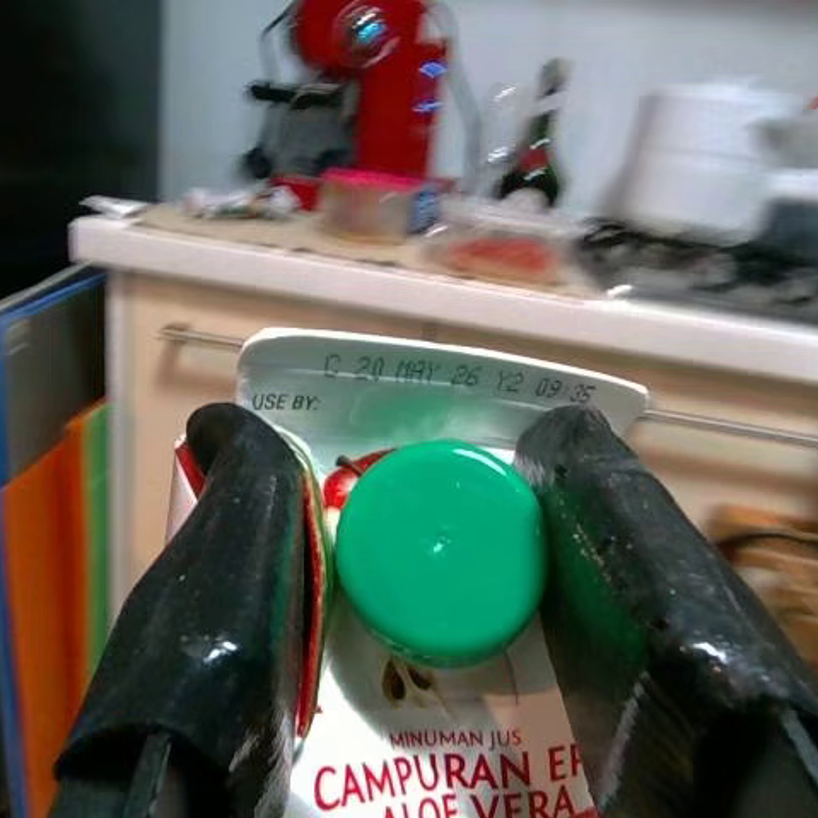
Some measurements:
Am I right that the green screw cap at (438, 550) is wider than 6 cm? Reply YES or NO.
NO
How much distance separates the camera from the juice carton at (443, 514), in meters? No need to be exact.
~0.09 m
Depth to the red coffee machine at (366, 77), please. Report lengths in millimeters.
~859 mm
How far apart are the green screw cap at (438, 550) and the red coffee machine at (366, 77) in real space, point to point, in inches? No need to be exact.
~35 in
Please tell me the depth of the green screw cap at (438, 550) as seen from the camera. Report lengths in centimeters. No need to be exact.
~8 cm
